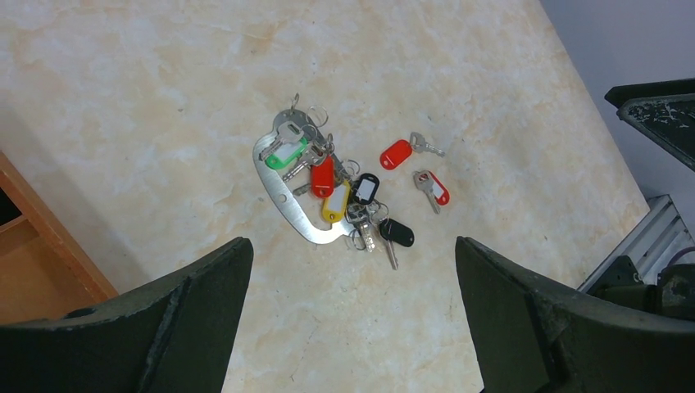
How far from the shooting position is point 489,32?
547 millimetres

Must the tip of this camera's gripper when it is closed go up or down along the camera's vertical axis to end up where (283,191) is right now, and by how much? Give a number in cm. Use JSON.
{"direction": "up", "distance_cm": 2.5}

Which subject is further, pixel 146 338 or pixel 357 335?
pixel 357 335

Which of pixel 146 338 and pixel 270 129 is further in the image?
pixel 270 129

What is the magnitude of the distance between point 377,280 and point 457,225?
0.425 feet

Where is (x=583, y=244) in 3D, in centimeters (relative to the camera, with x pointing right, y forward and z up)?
(34.3, 52.2, -7.1)

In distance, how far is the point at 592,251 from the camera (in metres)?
0.528

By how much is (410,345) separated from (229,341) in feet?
0.929

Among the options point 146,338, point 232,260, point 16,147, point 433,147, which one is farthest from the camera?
point 433,147

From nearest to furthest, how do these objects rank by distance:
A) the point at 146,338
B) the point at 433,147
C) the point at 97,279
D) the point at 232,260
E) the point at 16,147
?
1. the point at 146,338
2. the point at 232,260
3. the point at 97,279
4. the point at 16,147
5. the point at 433,147

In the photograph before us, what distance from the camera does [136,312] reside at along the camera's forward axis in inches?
2.87

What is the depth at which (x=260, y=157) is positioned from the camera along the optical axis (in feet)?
1.128

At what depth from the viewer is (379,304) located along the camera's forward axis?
36.1 centimetres

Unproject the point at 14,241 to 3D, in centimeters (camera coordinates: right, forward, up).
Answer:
(-24.2, 24.9, -3.2)

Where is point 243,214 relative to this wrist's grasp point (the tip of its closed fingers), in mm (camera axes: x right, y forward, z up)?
(-101, 176, 2)

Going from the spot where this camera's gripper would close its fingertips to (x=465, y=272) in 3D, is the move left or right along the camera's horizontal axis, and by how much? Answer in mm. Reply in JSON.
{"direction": "right", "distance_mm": 42}

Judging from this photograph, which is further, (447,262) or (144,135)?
(447,262)

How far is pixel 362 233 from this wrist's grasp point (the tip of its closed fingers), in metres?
0.222

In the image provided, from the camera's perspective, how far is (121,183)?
289 mm

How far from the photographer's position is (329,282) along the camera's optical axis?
345 millimetres

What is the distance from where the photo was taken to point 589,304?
79 millimetres

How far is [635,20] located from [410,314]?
0.613m

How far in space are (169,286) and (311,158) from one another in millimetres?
280

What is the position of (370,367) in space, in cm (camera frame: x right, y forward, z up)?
(1.7, 34.2, -16.6)

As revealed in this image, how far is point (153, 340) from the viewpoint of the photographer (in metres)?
0.076

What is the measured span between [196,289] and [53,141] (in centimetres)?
27.2

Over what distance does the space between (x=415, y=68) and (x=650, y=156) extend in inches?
19.18
